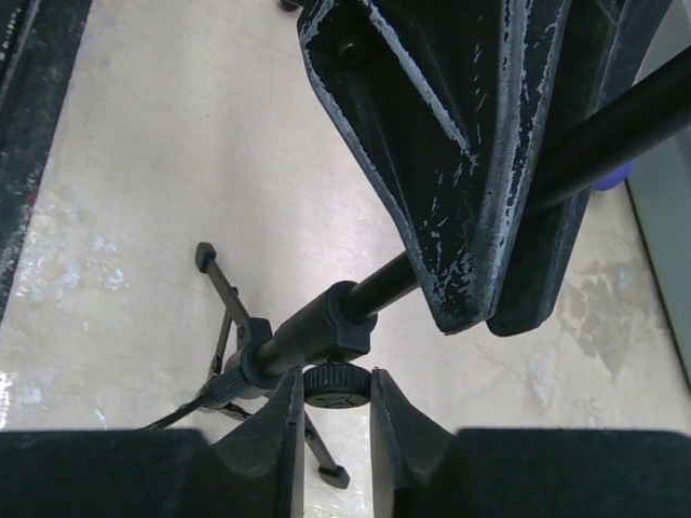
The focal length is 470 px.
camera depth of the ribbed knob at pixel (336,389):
12.5 cm
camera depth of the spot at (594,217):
42.9 cm
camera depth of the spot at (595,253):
41.6 cm
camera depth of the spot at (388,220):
35.9 cm
